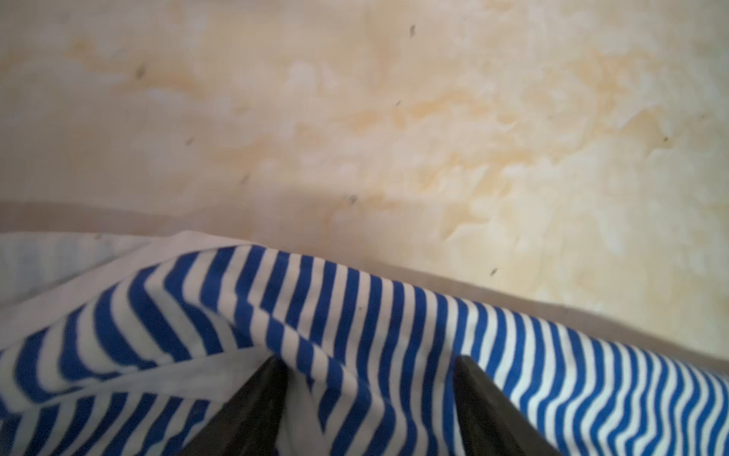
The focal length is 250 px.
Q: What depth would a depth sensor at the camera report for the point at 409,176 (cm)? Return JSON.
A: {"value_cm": 12.0}
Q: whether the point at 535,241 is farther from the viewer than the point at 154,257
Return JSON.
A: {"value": true}
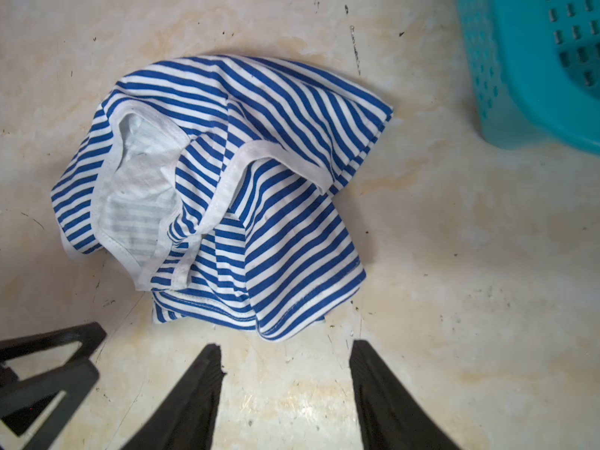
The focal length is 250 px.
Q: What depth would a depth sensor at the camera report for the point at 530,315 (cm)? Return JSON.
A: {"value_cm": 17.0}
